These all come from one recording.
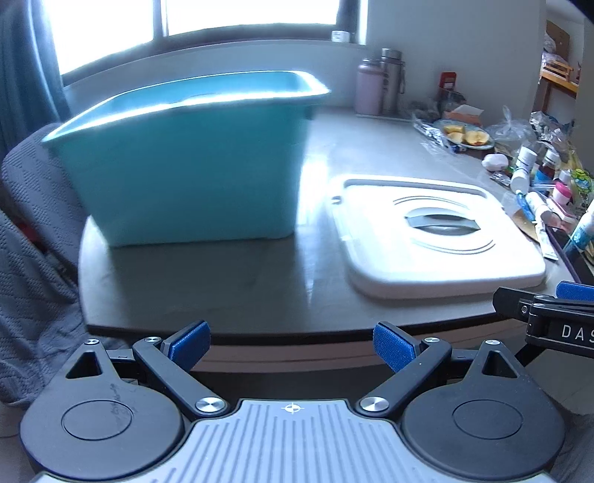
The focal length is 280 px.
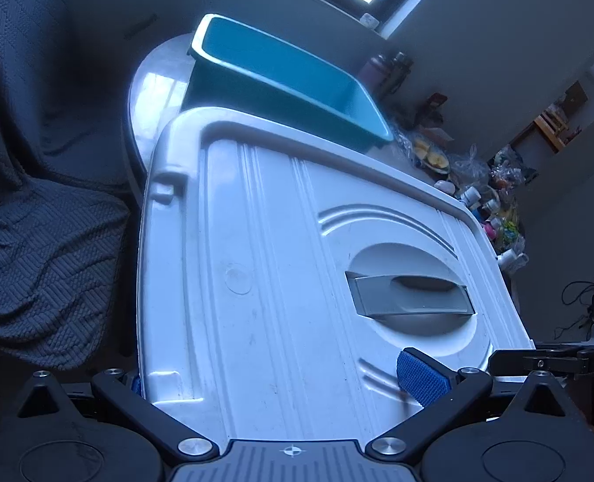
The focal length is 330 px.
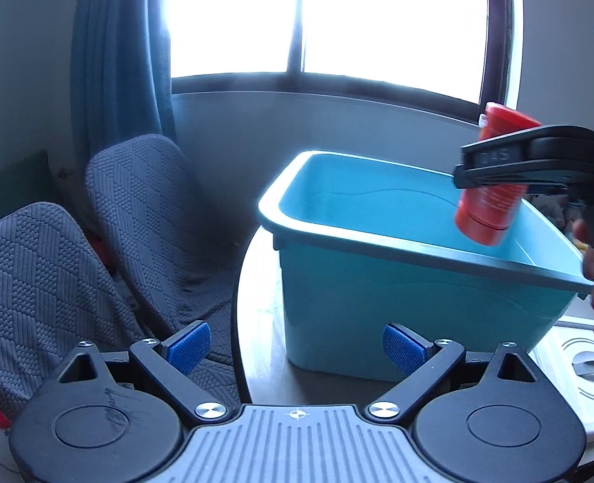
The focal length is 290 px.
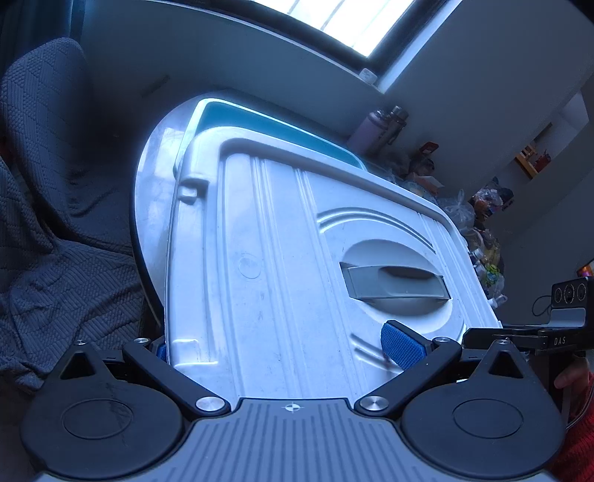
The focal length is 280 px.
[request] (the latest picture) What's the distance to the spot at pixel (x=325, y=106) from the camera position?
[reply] It's 91.9 cm away.
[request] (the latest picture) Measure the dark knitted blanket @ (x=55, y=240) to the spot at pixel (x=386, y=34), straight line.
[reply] ~130.6 cm
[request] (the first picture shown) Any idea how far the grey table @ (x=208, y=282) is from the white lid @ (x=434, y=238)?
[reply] The distance is about 28.3 cm.
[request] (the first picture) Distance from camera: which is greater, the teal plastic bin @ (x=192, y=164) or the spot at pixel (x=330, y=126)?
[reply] Farther: the spot at pixel (x=330, y=126)
